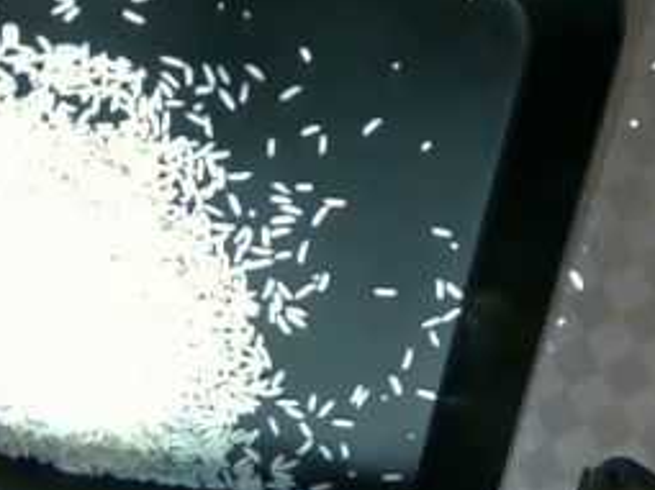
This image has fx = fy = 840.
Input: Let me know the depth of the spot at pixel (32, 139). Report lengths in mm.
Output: approximately 233 mm
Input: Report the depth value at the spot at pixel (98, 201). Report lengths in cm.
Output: approximately 23.8 cm
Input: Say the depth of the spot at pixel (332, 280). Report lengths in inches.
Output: approximately 9.8 in
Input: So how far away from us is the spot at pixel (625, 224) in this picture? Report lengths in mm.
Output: approximately 258 mm
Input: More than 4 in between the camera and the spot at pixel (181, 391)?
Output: yes
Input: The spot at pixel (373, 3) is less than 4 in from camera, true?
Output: no
